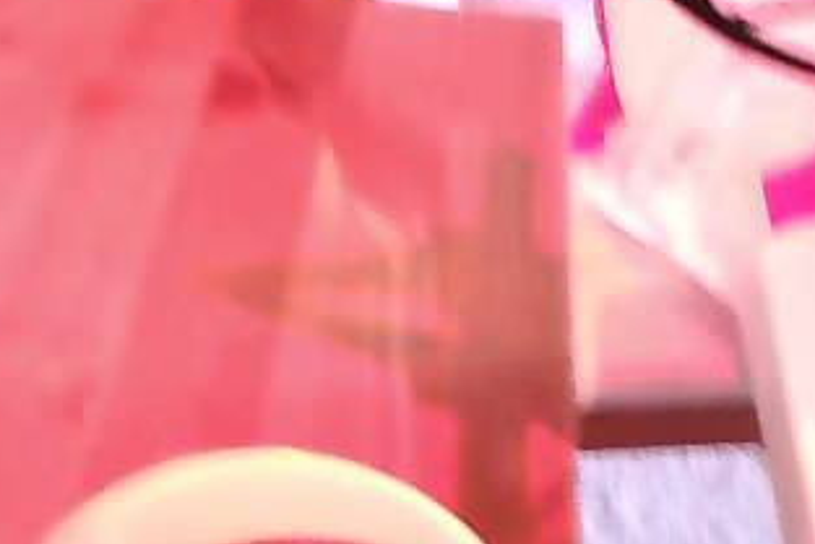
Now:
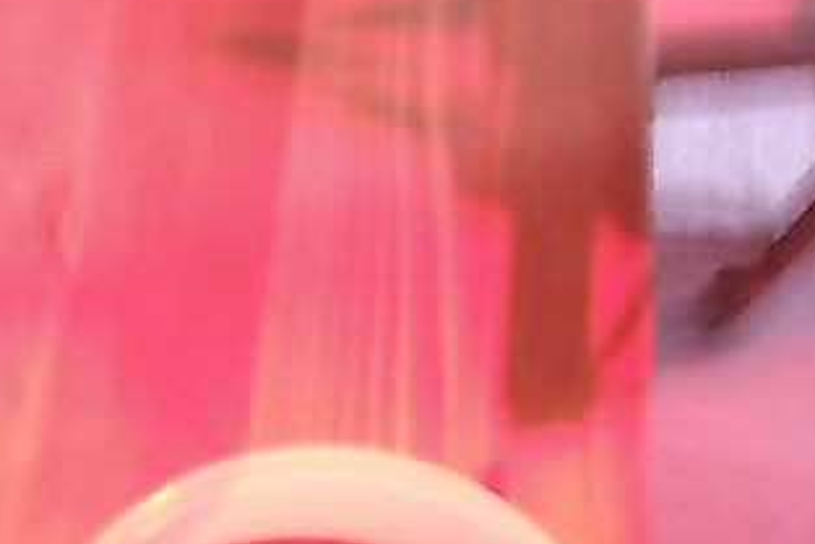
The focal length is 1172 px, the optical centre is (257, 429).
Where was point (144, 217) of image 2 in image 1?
[155, 402]
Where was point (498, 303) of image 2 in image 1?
[450, 471]
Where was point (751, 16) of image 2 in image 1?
[699, 381]
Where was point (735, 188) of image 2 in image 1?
out of view
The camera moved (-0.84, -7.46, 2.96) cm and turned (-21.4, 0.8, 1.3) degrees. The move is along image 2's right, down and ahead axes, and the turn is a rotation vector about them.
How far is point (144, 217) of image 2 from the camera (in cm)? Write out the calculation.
In image 1: (155, 402)
Lens distortion: small
Corrected for the turn = (155, 402) rotated by (21.4, -0.8, -1.3) degrees = (123, -59)
Shift in y = -59 − 217 = -276 px
Pixels from centre = -59 − 429 = -488 px
Depth = (focal length × move down − pixels from centre × move ahead) ÷ shift = (1172 × (-7.46) − (-488) × 2.96) ÷ (-276) = (-8743.12 − (-1444.48)) ÷ (-276) = -7298.64 ÷ (-276) = 26.4 cm
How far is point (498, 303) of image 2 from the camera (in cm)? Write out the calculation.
In image 1: (450, 471)
Lens distortion: small
Corrected for the turn = (450, 471) rotated by (21.4, -0.8, -1.3) degrees = (440, 13)
Shift in y = 13 − 303 = -290 px
Pixels from centre = 13 − 429 = -416 px
Depth = (focal length × move down − pixels from centre × move ahead) ÷ shift = (1172 × (-7.46) − (-416) × 2.96) ÷ (-290) = (-8743.12 − (-1231.36)) ÷ (-290) = -7511.76 ÷ (-290) = 25.9 cm
